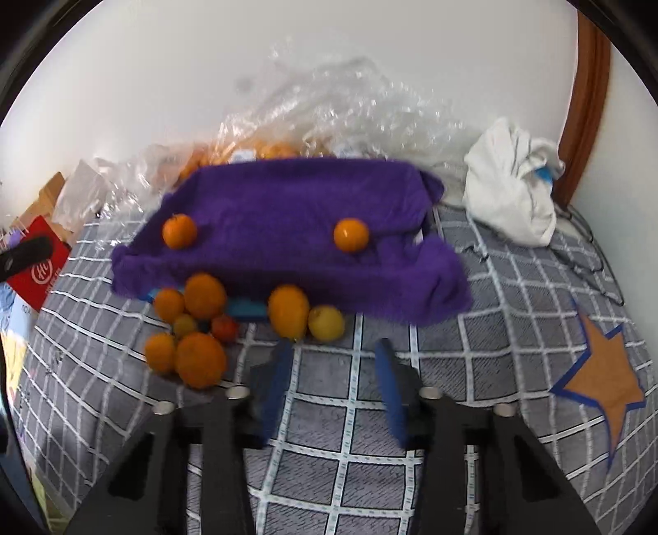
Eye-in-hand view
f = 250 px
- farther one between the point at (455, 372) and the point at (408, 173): the point at (408, 173)
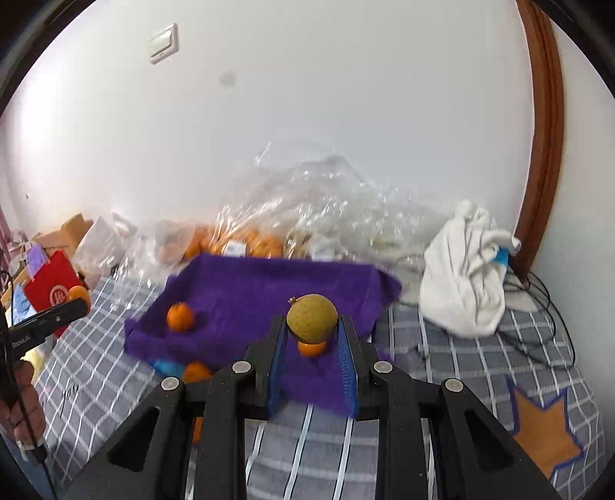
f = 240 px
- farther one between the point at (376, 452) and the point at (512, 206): the point at (512, 206)
